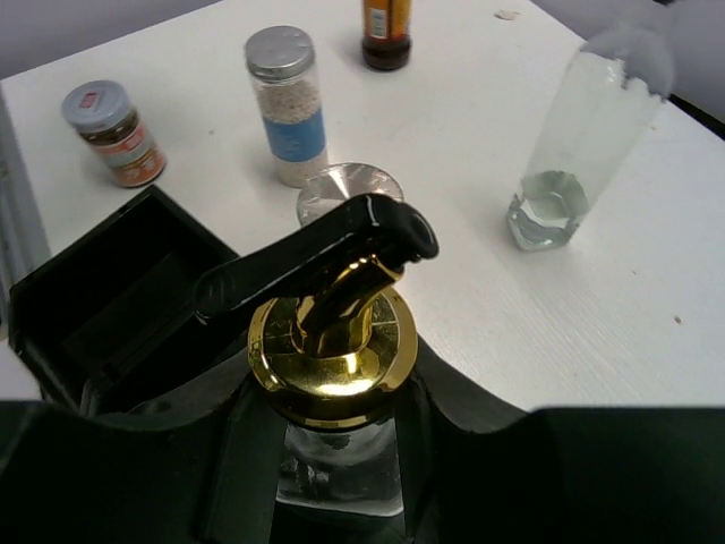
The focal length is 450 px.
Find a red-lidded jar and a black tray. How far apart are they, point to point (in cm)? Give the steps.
Red-lidded jar: at (96, 108), depth ≈ 41.7 cm
Black tray: at (107, 331), depth ≈ 40.6 cm
Gap across the image ≈ 21.1 cm
Depth gap = 41.7 − 40.6 = 1.1 cm
Distance = √(gap across the image² + depth gap²) = √(21.1² + 1.1²) = 21.1 cm
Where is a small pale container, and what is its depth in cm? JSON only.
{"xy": [280, 51], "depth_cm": 36.4}
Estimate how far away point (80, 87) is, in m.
0.430
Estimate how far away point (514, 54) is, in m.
0.578
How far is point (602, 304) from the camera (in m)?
0.407
